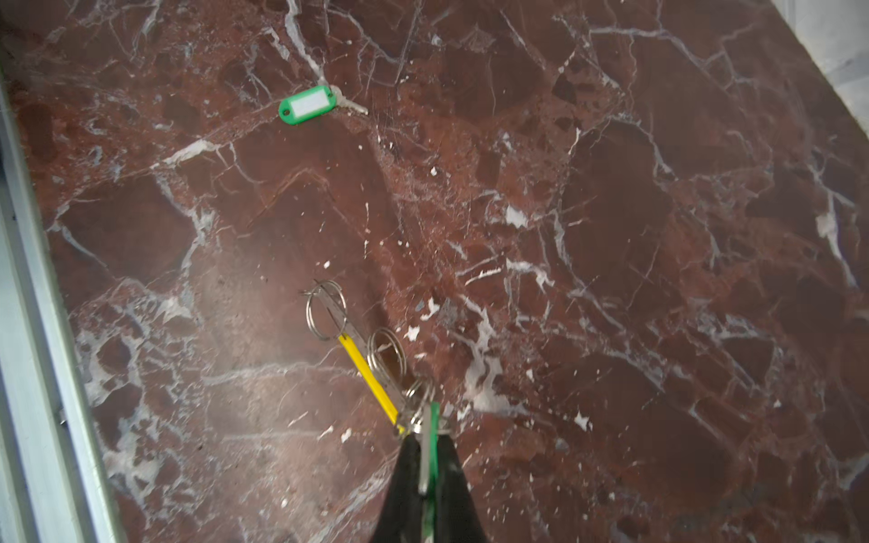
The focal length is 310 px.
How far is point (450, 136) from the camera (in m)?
0.267
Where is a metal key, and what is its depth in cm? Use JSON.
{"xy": [345, 102], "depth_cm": 26.4}
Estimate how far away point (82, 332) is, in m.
0.216
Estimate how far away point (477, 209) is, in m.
0.257
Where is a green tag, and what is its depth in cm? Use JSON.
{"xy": [312, 102], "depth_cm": 25.9}
